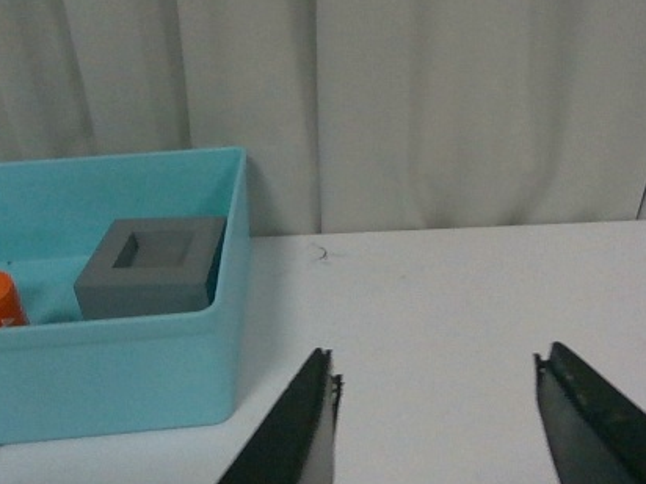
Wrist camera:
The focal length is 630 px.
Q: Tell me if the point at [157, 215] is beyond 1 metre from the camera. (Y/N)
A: N
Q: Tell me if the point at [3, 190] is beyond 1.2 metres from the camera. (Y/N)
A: N
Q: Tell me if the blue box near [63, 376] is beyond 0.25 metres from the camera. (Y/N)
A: Y
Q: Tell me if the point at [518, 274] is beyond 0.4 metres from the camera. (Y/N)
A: Y
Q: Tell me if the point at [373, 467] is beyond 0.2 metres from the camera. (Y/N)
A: Y
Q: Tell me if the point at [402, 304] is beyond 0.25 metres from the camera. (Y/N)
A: Y
